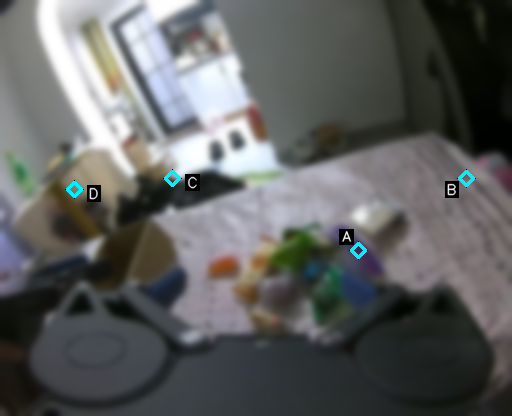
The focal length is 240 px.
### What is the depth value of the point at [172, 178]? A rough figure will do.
1611 mm from the camera.

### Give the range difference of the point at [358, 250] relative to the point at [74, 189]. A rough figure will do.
-777 mm.

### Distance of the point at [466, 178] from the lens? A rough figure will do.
About 313 mm from the camera.

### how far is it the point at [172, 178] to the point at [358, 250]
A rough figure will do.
About 1547 mm, straight-line.

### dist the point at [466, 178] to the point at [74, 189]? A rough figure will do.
Approximately 1654 mm.

